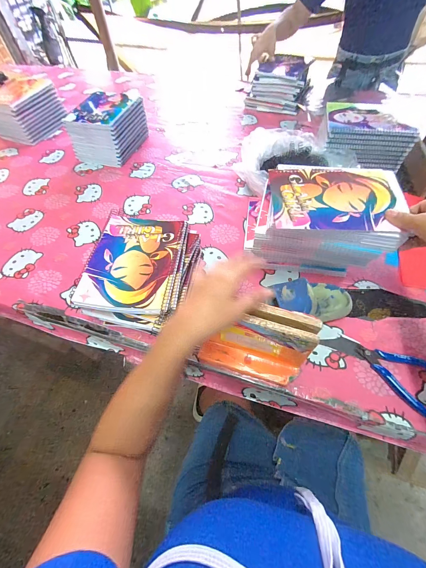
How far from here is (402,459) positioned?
2.596ft

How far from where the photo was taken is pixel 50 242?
0.58 metres

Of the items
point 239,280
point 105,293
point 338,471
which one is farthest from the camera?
point 338,471

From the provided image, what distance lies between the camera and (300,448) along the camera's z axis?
512 mm

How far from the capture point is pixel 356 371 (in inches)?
15.59

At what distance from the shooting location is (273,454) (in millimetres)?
494

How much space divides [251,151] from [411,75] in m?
1.50

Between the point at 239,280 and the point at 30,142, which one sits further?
the point at 30,142

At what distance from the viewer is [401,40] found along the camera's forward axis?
97.2 centimetres

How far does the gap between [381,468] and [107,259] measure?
1372mm

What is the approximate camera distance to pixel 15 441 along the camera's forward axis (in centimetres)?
109.2

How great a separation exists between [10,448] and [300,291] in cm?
139.8

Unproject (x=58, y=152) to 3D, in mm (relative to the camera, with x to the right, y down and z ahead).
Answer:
(-499, -427, 808)

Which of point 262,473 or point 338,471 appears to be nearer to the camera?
point 262,473

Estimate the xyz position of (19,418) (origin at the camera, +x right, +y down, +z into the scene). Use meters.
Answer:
(-0.875, 0.606, 1.127)

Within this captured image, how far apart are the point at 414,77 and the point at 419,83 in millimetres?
41

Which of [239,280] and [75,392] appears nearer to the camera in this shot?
[239,280]

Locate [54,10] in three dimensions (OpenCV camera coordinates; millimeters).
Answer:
(-1034, -1783, 1627)

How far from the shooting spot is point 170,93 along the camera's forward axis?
107.3 centimetres

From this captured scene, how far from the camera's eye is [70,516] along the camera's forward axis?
22.0 cm

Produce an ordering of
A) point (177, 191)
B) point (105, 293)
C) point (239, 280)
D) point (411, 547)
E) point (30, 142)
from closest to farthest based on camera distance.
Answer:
point (239, 280)
point (105, 293)
point (177, 191)
point (30, 142)
point (411, 547)

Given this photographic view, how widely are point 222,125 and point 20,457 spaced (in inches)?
61.83

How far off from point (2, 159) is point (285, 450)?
3.741 ft
